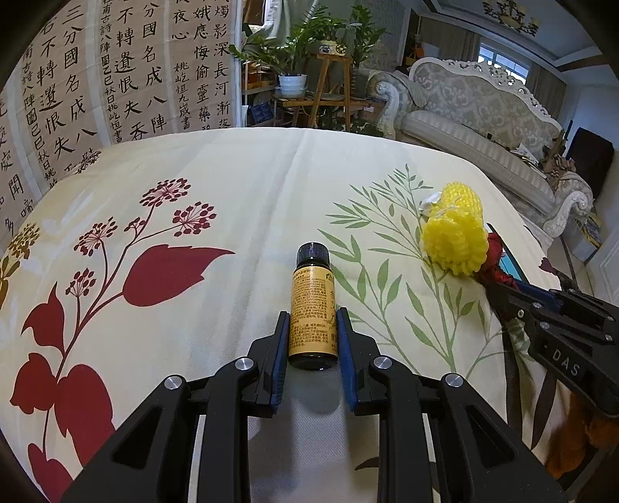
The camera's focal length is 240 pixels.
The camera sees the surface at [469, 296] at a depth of 148 mm.
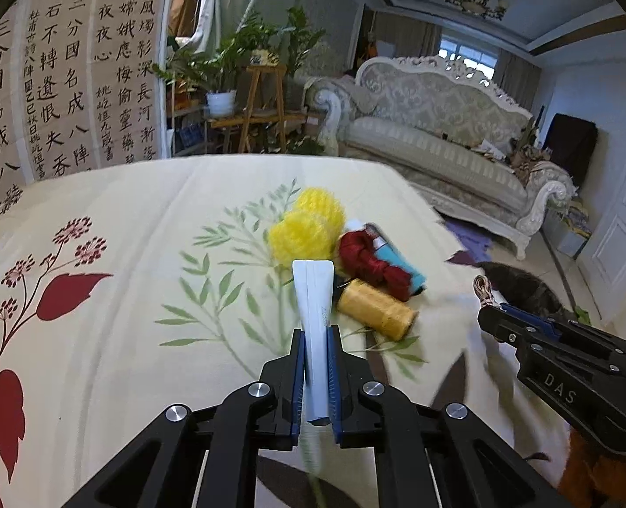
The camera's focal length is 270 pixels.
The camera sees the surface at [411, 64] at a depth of 1787 mm.
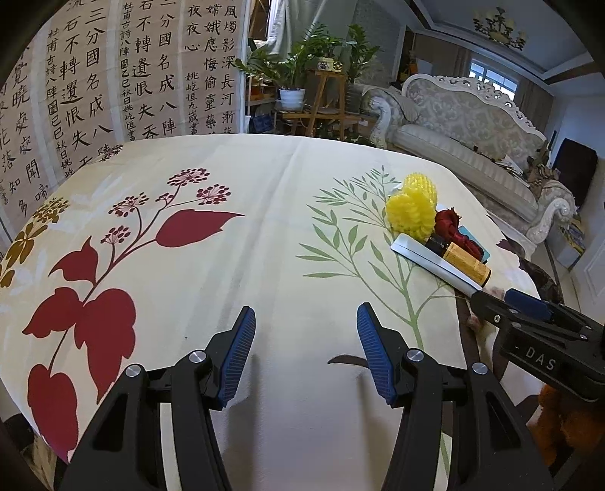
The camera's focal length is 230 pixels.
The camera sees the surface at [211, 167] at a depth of 284 mm.
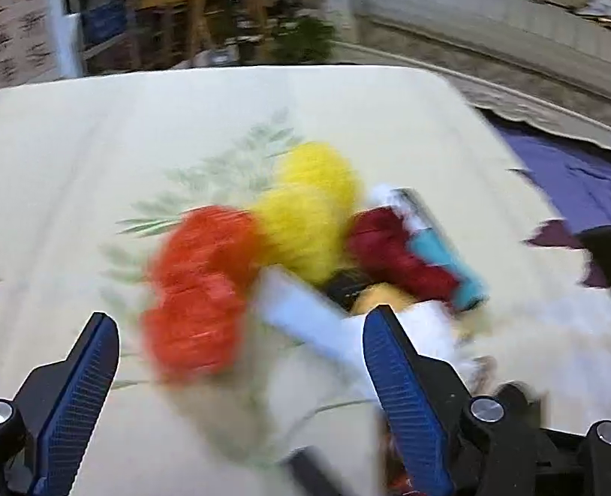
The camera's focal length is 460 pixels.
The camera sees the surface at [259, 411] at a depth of 183 mm.
